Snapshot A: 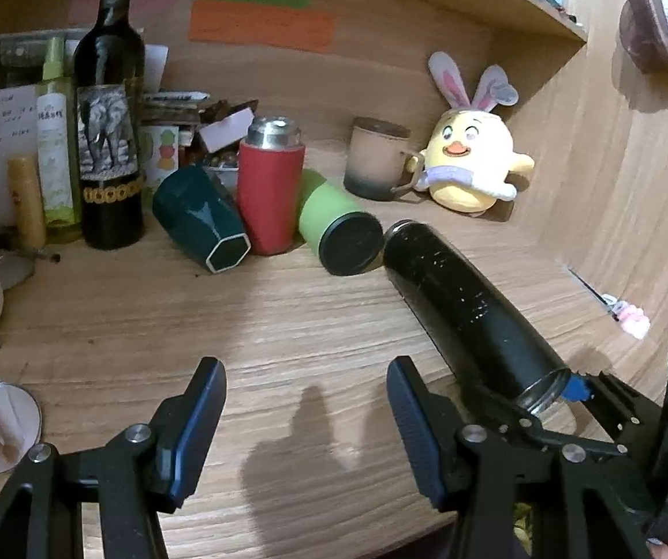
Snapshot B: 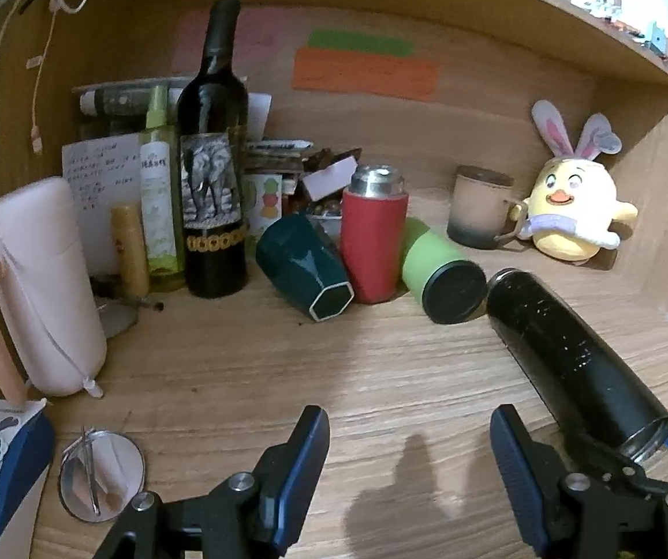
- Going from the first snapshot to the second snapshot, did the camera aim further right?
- No.
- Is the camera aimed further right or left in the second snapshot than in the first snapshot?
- Left.
